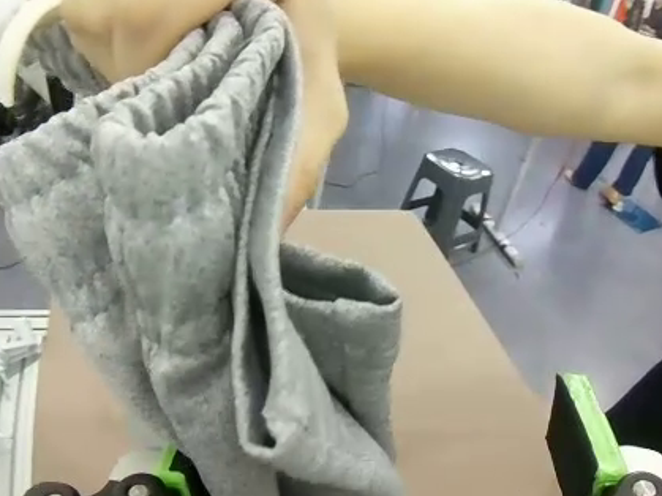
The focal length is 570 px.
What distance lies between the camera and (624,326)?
225.4 centimetres

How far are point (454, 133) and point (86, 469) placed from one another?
3.38 m

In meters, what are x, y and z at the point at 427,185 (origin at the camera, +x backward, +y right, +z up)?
(-2.587, 0.440, 0.286)

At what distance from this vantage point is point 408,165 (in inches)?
121.26

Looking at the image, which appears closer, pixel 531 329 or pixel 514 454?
pixel 514 454

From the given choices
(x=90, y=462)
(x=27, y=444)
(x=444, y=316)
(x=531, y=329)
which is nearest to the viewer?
(x=90, y=462)

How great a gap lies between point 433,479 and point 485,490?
2.32 inches

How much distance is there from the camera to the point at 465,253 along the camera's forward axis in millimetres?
2523

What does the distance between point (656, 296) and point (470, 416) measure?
2.32 meters

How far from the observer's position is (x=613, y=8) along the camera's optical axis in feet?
12.30

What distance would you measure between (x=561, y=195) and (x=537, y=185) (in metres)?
0.15

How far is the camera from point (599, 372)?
6.562 ft

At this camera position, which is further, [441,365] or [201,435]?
[441,365]

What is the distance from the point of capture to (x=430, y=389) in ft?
2.22

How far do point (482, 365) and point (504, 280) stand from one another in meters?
1.77

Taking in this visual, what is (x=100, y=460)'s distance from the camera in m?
0.52

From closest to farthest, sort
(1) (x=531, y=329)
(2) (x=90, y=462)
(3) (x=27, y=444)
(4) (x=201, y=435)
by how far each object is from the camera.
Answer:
(4) (x=201, y=435) → (2) (x=90, y=462) → (3) (x=27, y=444) → (1) (x=531, y=329)

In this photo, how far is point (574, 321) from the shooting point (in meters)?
2.24

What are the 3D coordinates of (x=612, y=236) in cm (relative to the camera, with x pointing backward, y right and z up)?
(-289.0, 154.3, 5.6)

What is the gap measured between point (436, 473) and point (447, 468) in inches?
0.58

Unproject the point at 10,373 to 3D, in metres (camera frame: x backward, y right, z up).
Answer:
(-0.727, -0.466, -0.182)

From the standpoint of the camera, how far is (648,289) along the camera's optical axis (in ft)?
8.21
